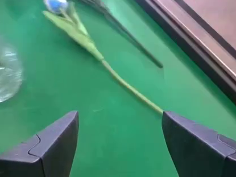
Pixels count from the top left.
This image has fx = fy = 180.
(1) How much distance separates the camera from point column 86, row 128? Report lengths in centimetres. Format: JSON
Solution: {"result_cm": 21.8}
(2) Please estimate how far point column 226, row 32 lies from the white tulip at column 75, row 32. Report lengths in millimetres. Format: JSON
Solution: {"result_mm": 1608}
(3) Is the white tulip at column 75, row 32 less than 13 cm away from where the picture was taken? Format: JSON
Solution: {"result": false}
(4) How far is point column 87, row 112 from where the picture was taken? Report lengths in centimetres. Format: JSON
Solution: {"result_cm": 22.7}
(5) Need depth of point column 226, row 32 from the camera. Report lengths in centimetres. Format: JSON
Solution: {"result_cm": 152.3}
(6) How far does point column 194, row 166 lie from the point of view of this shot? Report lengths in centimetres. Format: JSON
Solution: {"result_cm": 7.6}
